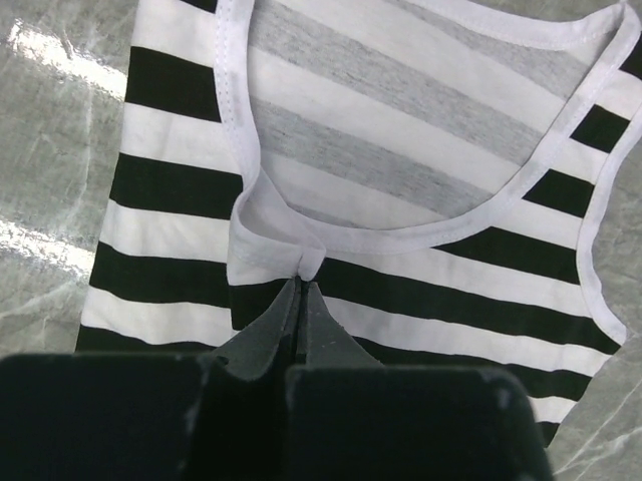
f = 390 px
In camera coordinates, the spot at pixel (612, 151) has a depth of 21.9 centimetres.
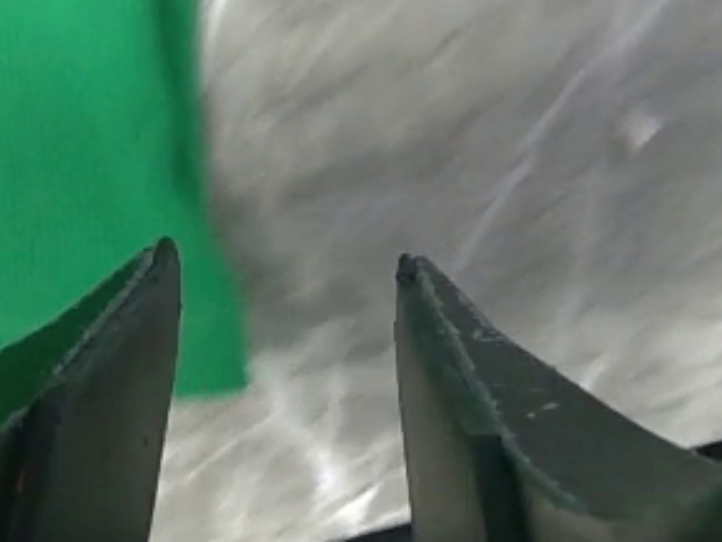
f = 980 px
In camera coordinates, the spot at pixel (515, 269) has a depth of 19.7 centimetres.
